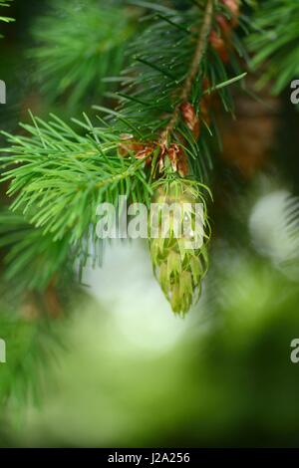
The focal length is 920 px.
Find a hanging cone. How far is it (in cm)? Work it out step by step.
Position in the image: (179, 241)
Opposite edges: (177, 177), (182, 315)
Apparent span = sqrt((182 - 177)^2 + (315 - 177)^2) = 138 px
Actual span ≈ 5.8 cm
Depth = focal length * actual span / apparent span = 920 * 5.8 / 138 = 38.7 cm
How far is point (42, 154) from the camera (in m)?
0.424
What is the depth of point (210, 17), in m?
0.478
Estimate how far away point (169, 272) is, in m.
0.386
